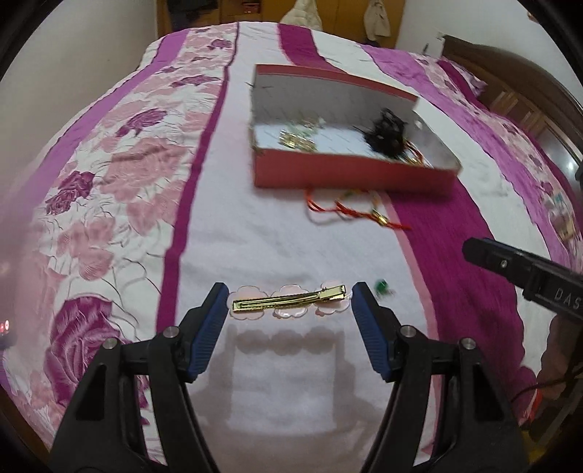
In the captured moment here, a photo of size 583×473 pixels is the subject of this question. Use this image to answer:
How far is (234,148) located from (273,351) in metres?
0.22

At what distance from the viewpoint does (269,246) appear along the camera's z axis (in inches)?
7.13

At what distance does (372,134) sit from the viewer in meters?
0.29

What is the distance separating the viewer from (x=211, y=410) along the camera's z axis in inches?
4.18

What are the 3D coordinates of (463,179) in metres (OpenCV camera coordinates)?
(0.299, -0.089, 0.287)

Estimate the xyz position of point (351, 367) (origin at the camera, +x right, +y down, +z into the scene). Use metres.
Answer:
(0.044, 0.095, 0.132)

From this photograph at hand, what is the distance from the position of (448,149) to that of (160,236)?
1.256 feet

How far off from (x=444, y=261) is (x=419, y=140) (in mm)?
234

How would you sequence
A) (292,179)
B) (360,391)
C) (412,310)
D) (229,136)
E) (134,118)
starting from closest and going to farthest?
(360,391), (412,310), (292,179), (229,136), (134,118)

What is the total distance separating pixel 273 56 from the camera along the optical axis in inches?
25.19

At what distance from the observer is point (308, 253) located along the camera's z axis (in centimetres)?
18.1

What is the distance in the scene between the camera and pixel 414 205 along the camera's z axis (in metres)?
0.23

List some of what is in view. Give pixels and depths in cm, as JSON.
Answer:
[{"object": "bedspread", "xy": [292, 382], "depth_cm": 12.4}]

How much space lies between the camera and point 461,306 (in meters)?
0.16

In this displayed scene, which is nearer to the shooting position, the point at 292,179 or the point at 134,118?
the point at 292,179

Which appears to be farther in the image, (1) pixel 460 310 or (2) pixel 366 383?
(1) pixel 460 310

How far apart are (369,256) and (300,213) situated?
74 millimetres

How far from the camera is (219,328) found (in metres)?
0.10
